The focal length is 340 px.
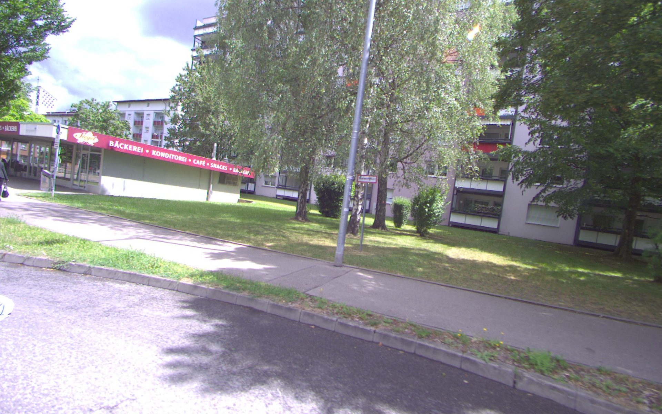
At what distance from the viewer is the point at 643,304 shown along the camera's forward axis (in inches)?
280

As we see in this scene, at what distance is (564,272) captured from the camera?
1051cm

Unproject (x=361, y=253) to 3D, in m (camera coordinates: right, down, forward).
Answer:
(0.79, 0.97, 9.31)

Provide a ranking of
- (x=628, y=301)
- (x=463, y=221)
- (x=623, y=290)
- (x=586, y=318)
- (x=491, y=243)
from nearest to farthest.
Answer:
(x=586, y=318) → (x=628, y=301) → (x=623, y=290) → (x=491, y=243) → (x=463, y=221)

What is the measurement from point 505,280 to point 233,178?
24.8m

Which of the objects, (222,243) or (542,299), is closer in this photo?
(542,299)

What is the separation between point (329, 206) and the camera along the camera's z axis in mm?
22449

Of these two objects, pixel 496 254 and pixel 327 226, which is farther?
pixel 327 226

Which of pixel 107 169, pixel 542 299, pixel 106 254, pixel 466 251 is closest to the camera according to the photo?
pixel 106 254

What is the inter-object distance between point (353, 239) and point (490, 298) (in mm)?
6568

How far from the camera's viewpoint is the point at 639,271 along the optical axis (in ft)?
42.8

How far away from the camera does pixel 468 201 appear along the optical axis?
1186 inches

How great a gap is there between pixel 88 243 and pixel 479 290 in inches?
304

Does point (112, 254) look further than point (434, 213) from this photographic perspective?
No

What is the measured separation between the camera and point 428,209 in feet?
51.8

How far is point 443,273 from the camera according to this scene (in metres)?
7.98

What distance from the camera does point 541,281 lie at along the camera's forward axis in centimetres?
861

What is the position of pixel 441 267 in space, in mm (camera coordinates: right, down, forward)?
(2832, 1274, 8878)

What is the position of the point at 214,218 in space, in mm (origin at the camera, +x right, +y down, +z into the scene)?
(-4701, 79, 13607)

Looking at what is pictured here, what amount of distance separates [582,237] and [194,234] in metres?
24.2

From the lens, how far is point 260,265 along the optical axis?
22.0 ft

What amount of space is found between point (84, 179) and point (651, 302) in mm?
26254

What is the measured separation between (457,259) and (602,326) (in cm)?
548
